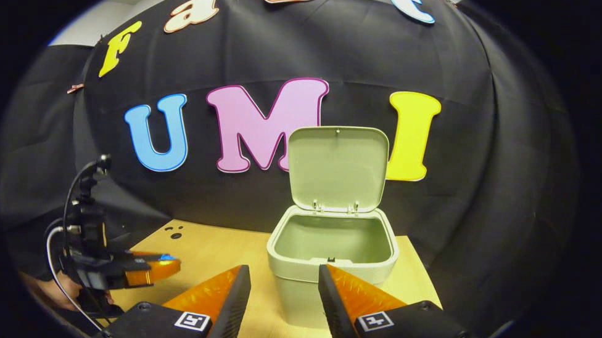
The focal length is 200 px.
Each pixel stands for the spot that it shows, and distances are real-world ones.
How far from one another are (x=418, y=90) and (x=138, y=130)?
92.7cm

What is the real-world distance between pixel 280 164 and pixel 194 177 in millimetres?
330

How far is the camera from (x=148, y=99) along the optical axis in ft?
1.66

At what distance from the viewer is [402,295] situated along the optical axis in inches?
14.71

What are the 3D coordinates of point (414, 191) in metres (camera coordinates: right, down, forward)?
(0.372, 0.075, 0.563)

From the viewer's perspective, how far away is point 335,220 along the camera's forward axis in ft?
1.37

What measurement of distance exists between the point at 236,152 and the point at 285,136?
0.537 feet

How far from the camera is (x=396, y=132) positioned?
0.50m

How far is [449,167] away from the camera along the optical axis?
0.50 metres

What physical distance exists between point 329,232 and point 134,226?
3.258 ft

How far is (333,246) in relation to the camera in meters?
0.46

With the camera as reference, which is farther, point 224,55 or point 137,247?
point 137,247

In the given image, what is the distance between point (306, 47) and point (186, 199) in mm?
756

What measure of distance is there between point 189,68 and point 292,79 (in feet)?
1.11

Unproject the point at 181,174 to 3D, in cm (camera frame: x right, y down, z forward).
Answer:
(-44.0, 1.6, 63.8)

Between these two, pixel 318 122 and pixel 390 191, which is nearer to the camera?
pixel 318 122

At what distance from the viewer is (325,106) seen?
49.5 centimetres

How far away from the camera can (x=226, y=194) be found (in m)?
0.66

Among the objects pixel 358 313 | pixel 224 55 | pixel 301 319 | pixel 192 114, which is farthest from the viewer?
pixel 192 114

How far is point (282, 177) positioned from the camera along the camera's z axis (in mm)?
597

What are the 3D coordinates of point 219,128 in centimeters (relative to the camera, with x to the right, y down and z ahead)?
(-23.9, -14.0, 54.8)

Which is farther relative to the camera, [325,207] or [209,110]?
[209,110]

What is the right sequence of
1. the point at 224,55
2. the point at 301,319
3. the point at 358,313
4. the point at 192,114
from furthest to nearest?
the point at 192,114, the point at 224,55, the point at 301,319, the point at 358,313
